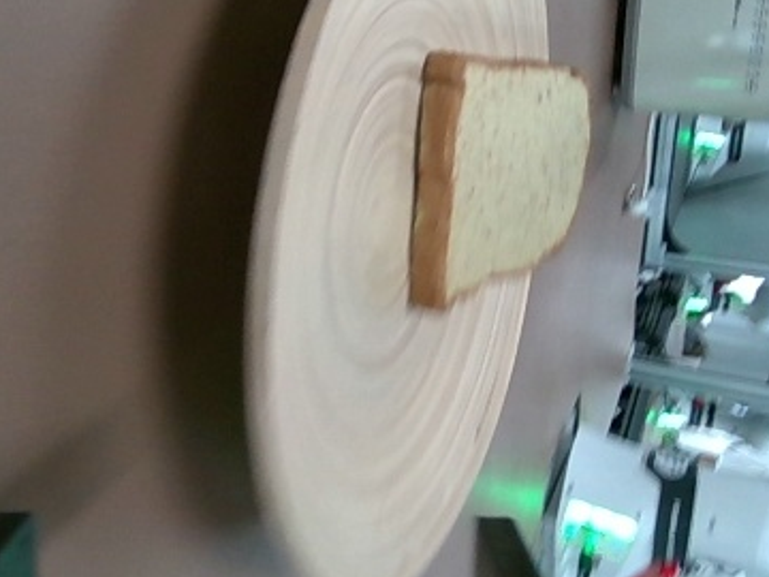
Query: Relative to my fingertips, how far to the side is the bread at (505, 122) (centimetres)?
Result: right by 10.0cm
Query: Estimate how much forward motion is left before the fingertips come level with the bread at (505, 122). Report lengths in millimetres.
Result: roughly 226mm
